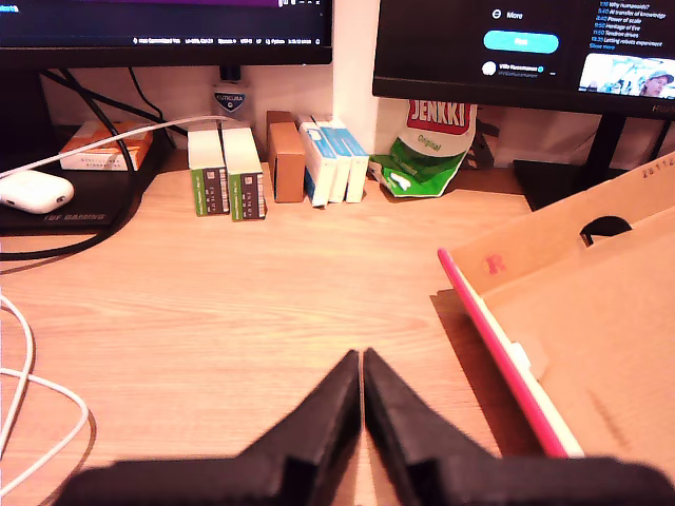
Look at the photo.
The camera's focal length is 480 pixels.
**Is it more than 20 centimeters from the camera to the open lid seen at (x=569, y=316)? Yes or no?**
yes

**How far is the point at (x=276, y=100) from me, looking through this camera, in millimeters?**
549 millimeters

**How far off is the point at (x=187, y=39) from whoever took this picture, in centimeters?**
41.6 centimeters

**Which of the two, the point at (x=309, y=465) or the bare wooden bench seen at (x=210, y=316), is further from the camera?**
the bare wooden bench seen at (x=210, y=316)

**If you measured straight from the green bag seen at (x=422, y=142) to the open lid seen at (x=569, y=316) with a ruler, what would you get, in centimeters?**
29.8 centimeters

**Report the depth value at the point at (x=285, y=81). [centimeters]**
53.7 centimeters

